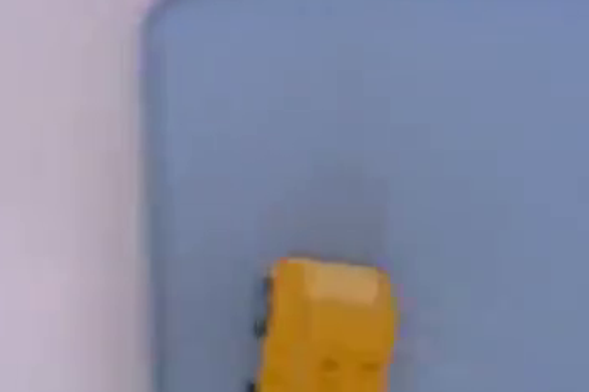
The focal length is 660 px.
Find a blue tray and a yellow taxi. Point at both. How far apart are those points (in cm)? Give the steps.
Blue tray: pixel (503, 104), depth ≈ 33.7 cm
Yellow taxi: pixel (322, 374), depth ≈ 26.4 cm
Offset across the image ≈ 16.1 cm
Depth offset = 33.7 − 26.4 = 7.3 cm
Distance = √(offset across the image² + depth offset²) = √(16.1² + 7.3²) = 17.7 cm
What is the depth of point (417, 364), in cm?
32.2
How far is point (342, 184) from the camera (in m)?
0.328
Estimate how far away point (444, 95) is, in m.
0.335
